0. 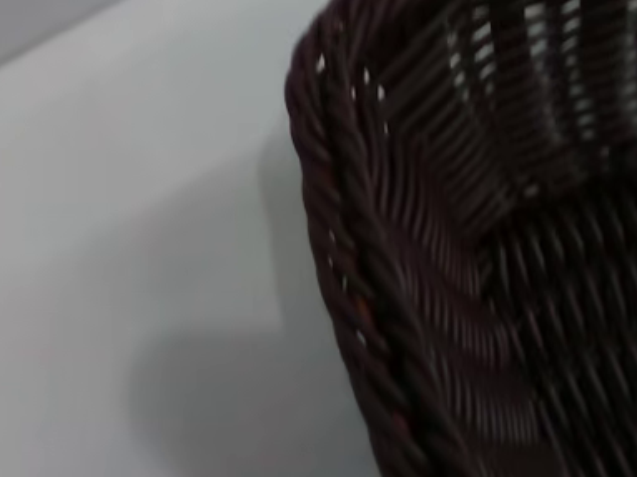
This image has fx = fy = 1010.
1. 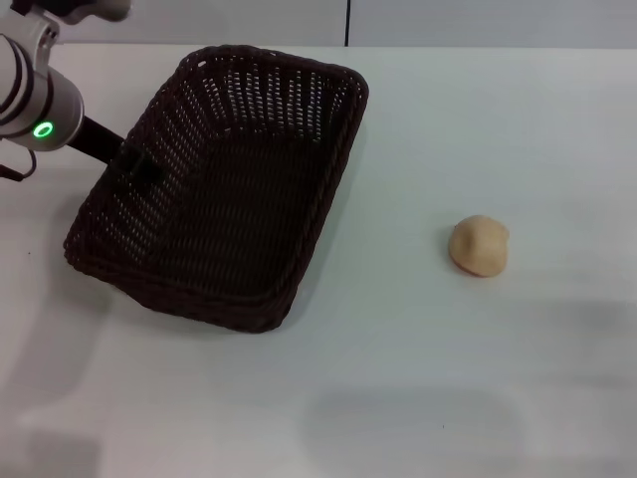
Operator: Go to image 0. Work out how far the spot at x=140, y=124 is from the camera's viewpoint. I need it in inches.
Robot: 16.3 in
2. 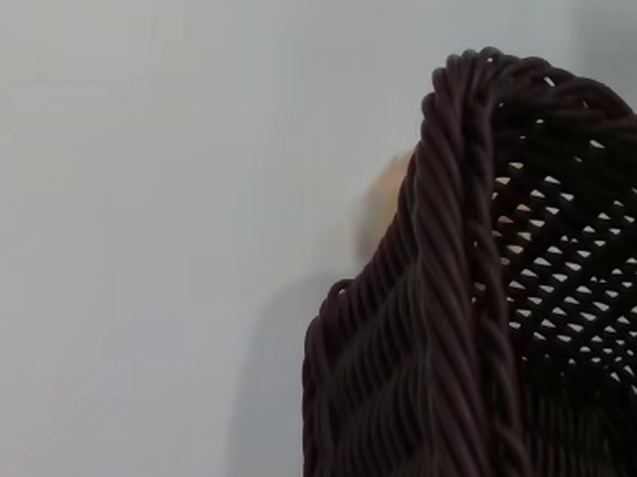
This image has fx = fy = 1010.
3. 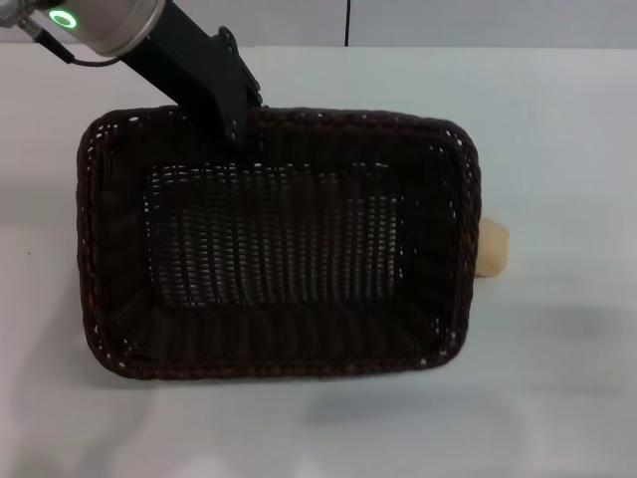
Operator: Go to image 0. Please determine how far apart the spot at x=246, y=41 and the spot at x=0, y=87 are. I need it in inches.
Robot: 4.2 in
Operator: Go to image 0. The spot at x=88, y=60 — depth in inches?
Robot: 16.6 in
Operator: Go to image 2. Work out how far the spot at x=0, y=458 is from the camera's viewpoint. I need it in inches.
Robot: 14.8 in
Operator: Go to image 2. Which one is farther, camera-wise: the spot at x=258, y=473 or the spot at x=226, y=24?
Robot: The spot at x=226, y=24
